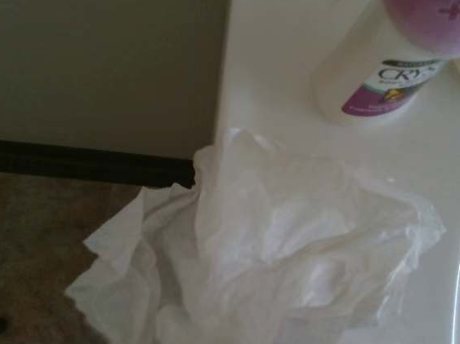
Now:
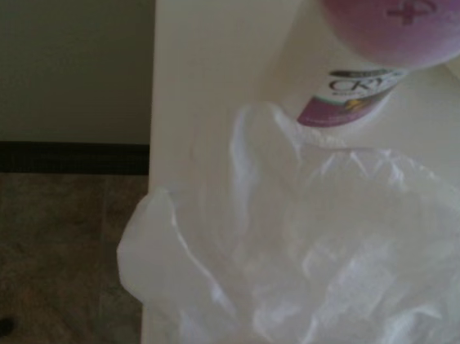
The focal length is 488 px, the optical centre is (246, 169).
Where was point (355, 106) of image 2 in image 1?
[392, 96]
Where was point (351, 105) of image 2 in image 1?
[390, 95]
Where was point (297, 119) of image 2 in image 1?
[341, 108]
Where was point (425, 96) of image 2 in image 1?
[444, 100]
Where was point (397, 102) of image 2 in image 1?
[421, 103]
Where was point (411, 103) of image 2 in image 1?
[433, 105]
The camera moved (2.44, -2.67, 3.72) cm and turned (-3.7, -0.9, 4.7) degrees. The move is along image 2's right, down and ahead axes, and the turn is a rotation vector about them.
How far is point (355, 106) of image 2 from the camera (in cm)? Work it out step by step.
In image 1: (392, 96)
Lens distortion: small
Corrected for the turn = (392, 96) rotated by (3.7, 0.9, -4.7) degrees = (394, 51)
Parallax in y = 51 - 106 = -55 px
Pixels from centre = 51 - 169 = -118 px
Depth = (focal length * move down - pixels from centre * move ahead) / parallax = (488 * (-2.67) - (-118) * 3.72) / (-55) = (-1302.96 - (-438.96)) / (-55) = -864 / (-55) = 15.7 cm
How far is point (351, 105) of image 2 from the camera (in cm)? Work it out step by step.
In image 1: (390, 95)
Lens distortion: small
Corrected for the turn = (390, 95) rotated by (3.7, 0.9, -4.7) degrees = (392, 50)
Parallax in y = 50 - 105 = -55 px
Pixels from centre = 50 - 169 = -119 px
Depth = (focal length * move down - pixels from centre * move ahead) / parallax = (488 * (-2.67) - (-119) * 3.72) / (-55) = (-1302.96 - (-442.68)) / (-55) = -860.28 / (-55) = 15.6 cm
